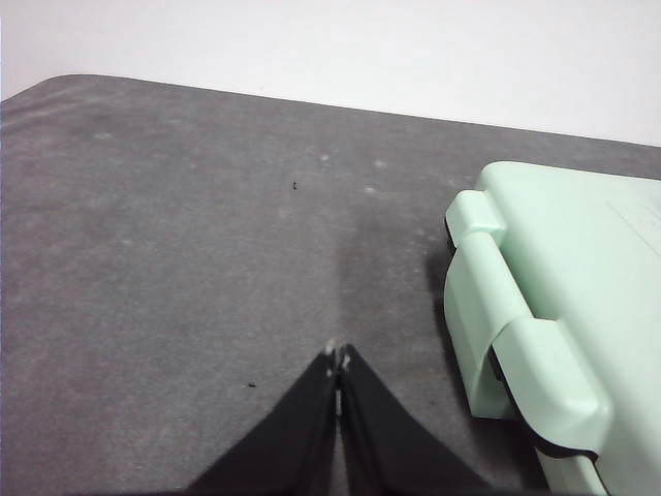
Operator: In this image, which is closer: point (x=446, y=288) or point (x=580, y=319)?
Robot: point (x=580, y=319)
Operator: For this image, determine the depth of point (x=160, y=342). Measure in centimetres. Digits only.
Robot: 27.1
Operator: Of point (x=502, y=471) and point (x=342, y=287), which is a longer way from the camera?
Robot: point (x=342, y=287)
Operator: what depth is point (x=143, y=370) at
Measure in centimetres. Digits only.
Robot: 25.3
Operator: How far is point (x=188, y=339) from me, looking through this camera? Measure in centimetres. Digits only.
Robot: 27.6
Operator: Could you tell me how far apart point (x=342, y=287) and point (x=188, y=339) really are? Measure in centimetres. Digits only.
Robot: 11.1
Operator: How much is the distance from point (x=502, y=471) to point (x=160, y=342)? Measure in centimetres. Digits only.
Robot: 19.5
